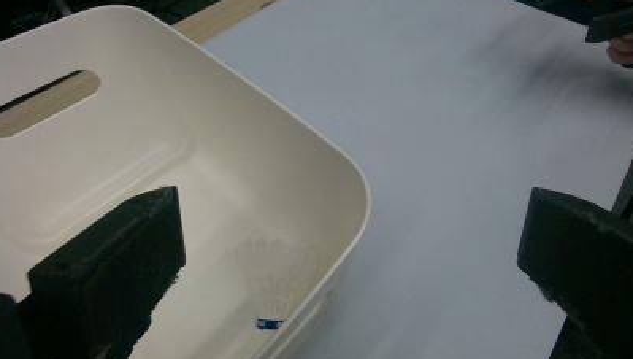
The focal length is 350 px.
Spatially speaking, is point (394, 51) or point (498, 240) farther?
point (394, 51)

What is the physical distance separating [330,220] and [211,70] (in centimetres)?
12.9

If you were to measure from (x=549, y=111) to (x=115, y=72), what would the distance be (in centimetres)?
46.6

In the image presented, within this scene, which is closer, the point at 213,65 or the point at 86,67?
the point at 213,65

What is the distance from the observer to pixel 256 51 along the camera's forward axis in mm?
470

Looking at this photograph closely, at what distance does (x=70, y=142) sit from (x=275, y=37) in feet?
0.986

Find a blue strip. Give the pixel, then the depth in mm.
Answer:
[268,323], 271 mm

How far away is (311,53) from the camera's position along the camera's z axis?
0.470 m

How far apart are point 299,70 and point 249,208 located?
0.215m

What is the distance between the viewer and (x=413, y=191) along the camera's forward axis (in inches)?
13.62

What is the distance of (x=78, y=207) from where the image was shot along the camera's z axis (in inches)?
12.48

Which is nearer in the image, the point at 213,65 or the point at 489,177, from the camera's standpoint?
the point at 213,65

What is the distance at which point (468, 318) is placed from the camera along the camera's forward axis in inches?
10.99

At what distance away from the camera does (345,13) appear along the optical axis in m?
0.523

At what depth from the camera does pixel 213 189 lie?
1.101 feet

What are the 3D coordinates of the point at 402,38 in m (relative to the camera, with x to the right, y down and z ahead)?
(0.123, -0.201, 0.489)

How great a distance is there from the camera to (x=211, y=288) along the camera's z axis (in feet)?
0.934

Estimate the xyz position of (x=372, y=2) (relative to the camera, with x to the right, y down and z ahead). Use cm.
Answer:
(8.7, -27.8, 53.6)
